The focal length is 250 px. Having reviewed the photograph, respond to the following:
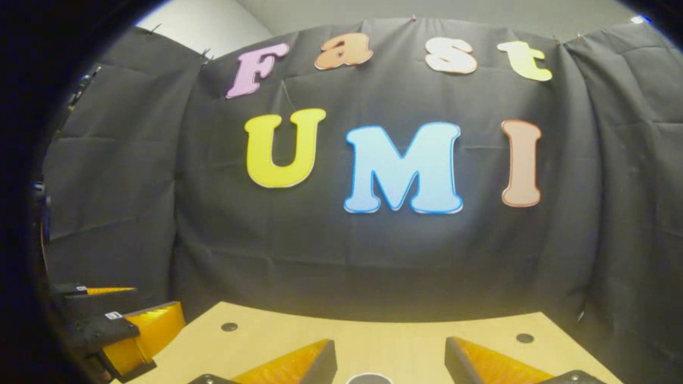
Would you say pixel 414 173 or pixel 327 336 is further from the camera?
pixel 414 173

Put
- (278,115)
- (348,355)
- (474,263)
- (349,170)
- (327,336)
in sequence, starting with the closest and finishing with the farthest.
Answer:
(348,355) → (327,336) → (474,263) → (349,170) → (278,115)

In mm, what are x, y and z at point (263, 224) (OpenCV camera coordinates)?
(-283, 118, 856)

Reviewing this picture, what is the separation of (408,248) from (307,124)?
578 mm

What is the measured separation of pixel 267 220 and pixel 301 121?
410 millimetres

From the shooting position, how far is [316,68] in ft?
2.886

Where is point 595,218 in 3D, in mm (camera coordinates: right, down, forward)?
(849, 32, 515)

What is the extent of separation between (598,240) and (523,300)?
0.388m

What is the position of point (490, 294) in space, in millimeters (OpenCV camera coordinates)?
(457, 343, 604)

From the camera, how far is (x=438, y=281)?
639mm

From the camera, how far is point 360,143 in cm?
76.3

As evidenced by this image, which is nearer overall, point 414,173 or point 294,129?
point 414,173

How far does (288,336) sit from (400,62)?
103.7 cm

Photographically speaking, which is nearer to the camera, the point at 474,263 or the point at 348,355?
the point at 348,355

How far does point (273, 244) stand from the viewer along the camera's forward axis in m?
0.834

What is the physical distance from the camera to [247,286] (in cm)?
85.4

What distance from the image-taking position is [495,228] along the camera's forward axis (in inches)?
24.41

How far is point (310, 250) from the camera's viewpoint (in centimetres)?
78.2

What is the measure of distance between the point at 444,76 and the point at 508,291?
0.844 meters

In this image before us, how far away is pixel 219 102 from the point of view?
1.013 meters

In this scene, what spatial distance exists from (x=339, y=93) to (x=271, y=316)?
0.855 m

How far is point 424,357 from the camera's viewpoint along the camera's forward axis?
0.415 m

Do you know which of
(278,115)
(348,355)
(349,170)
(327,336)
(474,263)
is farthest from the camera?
(278,115)
